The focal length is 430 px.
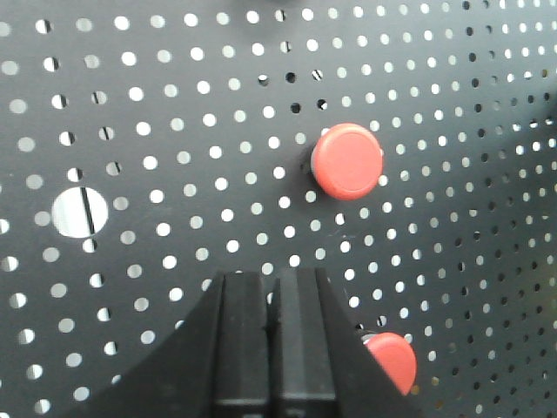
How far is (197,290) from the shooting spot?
210 mm

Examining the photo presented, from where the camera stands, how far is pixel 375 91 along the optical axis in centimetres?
24.7

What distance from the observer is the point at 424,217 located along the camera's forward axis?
0.262 meters

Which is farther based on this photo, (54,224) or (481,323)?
(481,323)

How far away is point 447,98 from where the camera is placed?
0.267m

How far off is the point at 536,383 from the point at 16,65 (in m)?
0.374

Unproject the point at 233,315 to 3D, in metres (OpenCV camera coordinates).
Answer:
(-0.008, 0.027, 0.093)

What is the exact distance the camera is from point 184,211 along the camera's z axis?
0.679ft

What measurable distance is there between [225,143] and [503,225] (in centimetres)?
19.7

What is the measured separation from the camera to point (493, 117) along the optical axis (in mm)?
281

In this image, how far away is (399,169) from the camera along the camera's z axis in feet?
0.832

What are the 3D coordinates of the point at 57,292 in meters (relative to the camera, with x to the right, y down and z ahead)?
(-0.092, 0.044, 0.188)

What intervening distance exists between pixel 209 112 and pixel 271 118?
33 millimetres

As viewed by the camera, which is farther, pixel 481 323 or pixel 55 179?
pixel 481 323

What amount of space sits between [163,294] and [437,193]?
171mm

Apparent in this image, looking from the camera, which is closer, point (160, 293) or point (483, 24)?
point (160, 293)

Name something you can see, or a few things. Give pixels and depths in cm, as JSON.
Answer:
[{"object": "half-hidden red button", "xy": [389, 360], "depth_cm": 22.8}, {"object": "round red button", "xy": [347, 160], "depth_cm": 21.7}]

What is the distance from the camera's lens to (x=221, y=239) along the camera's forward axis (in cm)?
21.4
